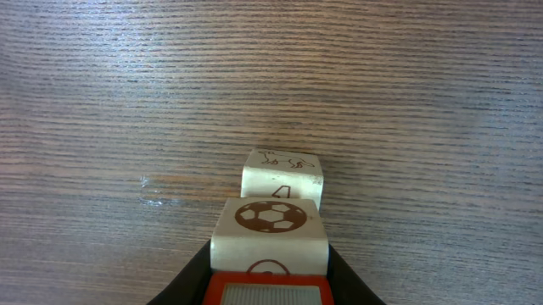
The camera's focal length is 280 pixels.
Q: Which side of the photo, bottom or top, should a crop start from so that the red drawing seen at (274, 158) disappears before the pale wooden cube seen at (268, 240)?
a) top
b) bottom
A: a
Q: First claim: the pale wooden cube seen at (268, 240) is closer to the camera than the red drawing. Second claim: the red drawing is closer to the camera than the pale wooden cube seen at (268, 240). Which should be rejected, the second claim or the first claim?
a) the first claim
b) the second claim
A: b
Q: If you ran a tape measure from the lens to each object, which of the pale wooden cube seen at (268, 240) or the red drawing would give the larger reading?
a) the pale wooden cube
b) the red drawing
A: b
